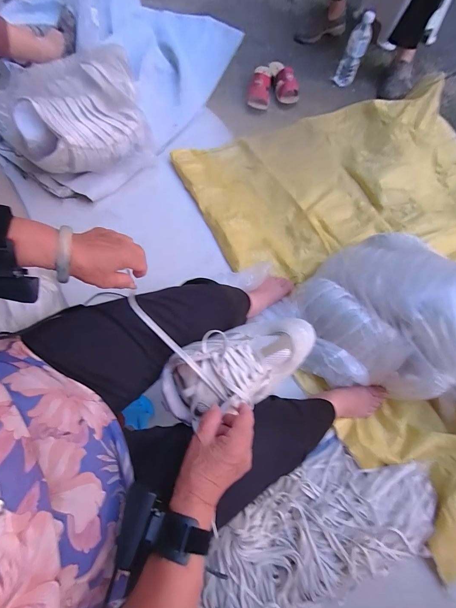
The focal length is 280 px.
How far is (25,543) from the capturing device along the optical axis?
0.18 m

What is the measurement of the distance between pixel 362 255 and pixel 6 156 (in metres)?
1.24

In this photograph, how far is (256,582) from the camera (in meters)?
0.55

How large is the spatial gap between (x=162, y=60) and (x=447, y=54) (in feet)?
4.26

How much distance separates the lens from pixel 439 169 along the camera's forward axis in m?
1.06

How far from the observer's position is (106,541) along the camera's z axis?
10.57 inches

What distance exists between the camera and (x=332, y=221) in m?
0.97

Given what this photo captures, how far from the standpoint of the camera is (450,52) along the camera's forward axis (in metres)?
1.45

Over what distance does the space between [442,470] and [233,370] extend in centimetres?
69.9

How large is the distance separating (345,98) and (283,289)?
1.01 meters

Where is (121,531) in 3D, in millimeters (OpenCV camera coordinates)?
(-109, 234, 268)

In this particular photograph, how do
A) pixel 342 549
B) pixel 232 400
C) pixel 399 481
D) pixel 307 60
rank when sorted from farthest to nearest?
1. pixel 307 60
2. pixel 399 481
3. pixel 342 549
4. pixel 232 400

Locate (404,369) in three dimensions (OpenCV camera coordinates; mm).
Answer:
(427, 163, 687)

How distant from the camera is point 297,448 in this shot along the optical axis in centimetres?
40.2

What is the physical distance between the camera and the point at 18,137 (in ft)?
2.92

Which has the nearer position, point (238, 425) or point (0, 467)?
point (0, 467)

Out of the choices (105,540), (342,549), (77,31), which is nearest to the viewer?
(105,540)

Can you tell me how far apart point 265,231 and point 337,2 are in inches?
45.69

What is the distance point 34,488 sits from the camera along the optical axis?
207 millimetres

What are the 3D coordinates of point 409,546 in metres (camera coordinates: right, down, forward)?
(0.405, 0.544, 0.595)

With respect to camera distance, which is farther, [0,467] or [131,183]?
[131,183]

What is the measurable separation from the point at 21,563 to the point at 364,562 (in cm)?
71.3
